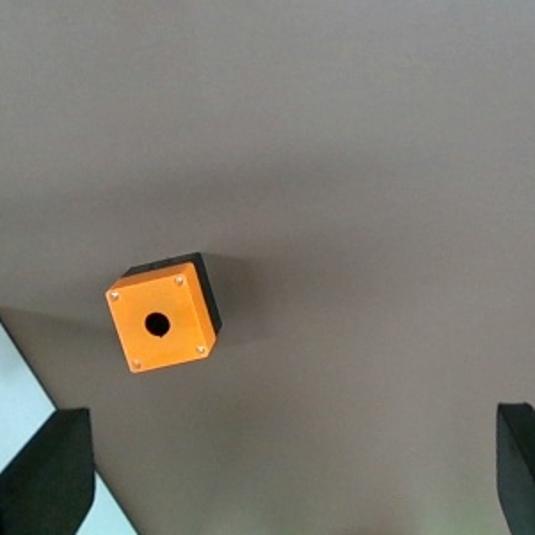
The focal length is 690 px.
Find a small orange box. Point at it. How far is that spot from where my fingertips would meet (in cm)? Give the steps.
Where the fingertips would meet: at (294, 418), depth ≈ 16.4 cm
Small orange box: at (164, 308), depth ≈ 57.9 cm
Ahead = object depth - fingertip depth = 57.9 - 16.4 = 41.5 cm
Right of the fingertips ≈ -13.7 cm
Down from the fingertips ≈ 5.9 cm
Straight-line distance = √(ahead² + right² + down²) = √(41.5² + (-13.7)² + 5.9²) = 44.1 cm
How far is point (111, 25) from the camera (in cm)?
60.1
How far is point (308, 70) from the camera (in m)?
0.603
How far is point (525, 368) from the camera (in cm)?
64.7
